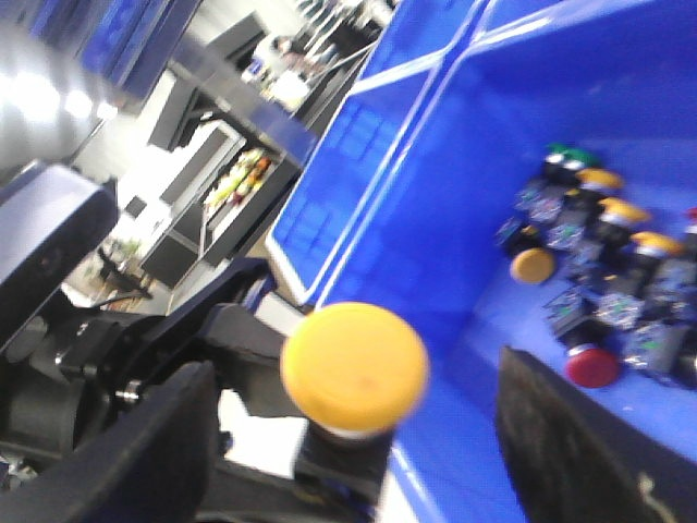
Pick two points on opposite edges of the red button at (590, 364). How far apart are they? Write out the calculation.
Physical size ≈ 3.0 cm
Edge pixels: (584, 351), (600, 385)
Size in the image = √((600 − 584)² + (385 − 351)²) = 38 px
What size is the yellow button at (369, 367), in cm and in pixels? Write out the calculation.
Physical size ≈ 4.0 cm
Edge pixels: (281, 367), (428, 367)
Size in the image = 428 − 281 = 147 px
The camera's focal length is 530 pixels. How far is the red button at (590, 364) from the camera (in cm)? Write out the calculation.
Distance from the camera = focal length × physical size / size in the image = 530 × 3.0 / 38 = 41.8 cm
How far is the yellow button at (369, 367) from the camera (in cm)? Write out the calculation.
Distance from the camera = focal length × physical size / size in the image = 530 × 4.0 / 147 = 14.4 cm
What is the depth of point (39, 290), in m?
0.188
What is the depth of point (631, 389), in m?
0.388
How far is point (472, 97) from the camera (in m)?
0.543
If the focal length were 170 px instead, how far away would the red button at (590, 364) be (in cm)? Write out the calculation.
Distance from the camera = focal length × physical size / size in the image = 170 × 3.0 / 38 = 13.4 cm
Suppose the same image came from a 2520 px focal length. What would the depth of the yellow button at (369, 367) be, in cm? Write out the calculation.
Distance from the camera = focal length × physical size / size in the image = 2520 × 4.0 / 147 = 68.6 cm
